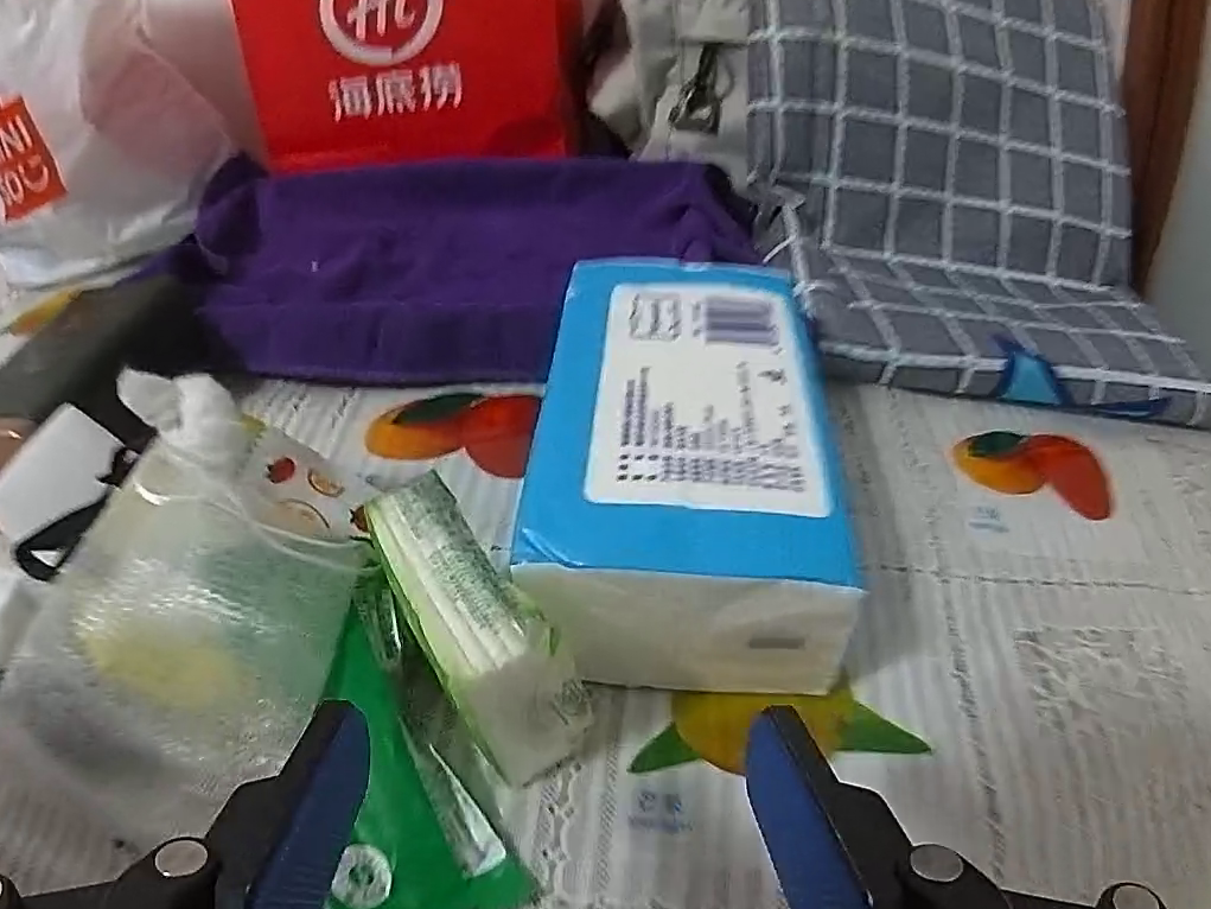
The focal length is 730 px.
### After turning the image 90 degrees clockwise, is the blue tissue pack below or above the green packet at pixel (425, 870)?
below

### If the green packet at pixel (425, 870) started tipping sideways toward the blue tissue pack, which side of the green packet at pixel (425, 870), right or left as the camera sees it, would need a brace?
right

### Compared with the spot now at the image centre, does the white plastic bag at pixel (89, 146) slip out of the picture earlier or later when the camera turns right?
earlier

